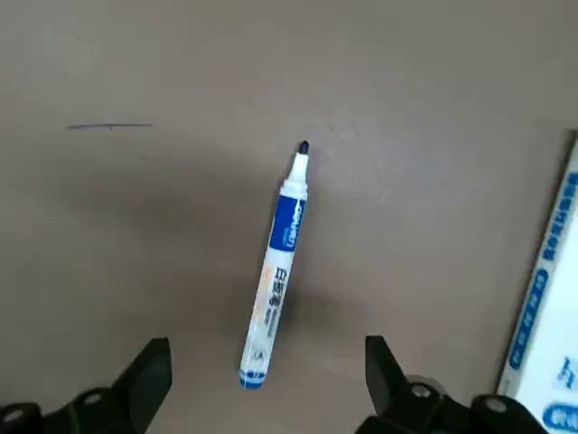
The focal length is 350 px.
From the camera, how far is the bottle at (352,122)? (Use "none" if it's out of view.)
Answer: none
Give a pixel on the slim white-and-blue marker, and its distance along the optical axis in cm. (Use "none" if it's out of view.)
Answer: (274,271), 18.5 centimetres
